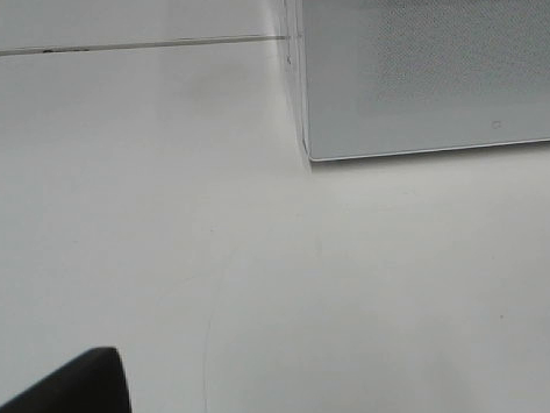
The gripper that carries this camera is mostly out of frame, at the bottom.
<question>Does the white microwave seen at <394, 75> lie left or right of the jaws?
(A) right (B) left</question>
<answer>(A)</answer>
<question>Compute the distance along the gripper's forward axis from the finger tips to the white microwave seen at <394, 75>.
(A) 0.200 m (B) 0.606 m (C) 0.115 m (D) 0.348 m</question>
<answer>(D)</answer>
